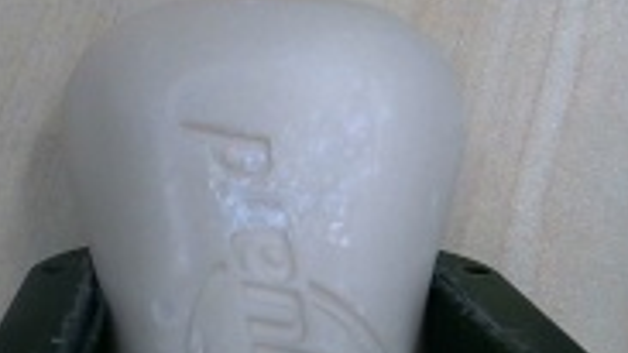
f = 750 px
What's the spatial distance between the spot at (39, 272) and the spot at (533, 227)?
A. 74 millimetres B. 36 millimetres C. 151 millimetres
A
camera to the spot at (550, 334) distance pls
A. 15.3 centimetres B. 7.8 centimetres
B
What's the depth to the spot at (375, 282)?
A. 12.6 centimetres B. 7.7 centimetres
B
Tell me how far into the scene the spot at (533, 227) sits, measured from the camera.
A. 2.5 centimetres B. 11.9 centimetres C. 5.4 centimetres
B
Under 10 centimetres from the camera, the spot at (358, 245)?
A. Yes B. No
A
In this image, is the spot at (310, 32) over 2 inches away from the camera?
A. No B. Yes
B
